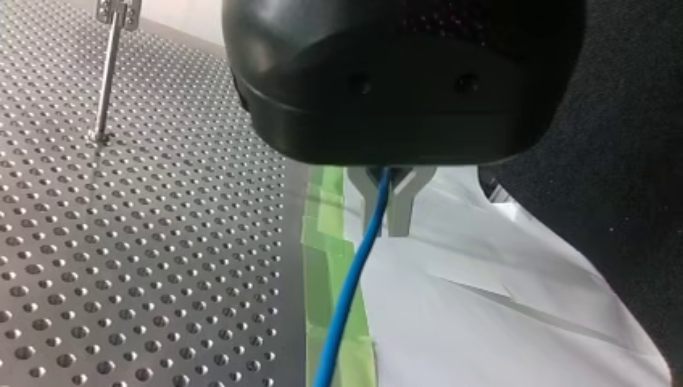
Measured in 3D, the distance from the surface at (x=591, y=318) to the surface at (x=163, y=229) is 45.1 cm.
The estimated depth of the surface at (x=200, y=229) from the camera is 39.1 cm.
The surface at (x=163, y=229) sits 37.4 cm from the camera.
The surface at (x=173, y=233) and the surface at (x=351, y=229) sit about 17.4 cm from each other.
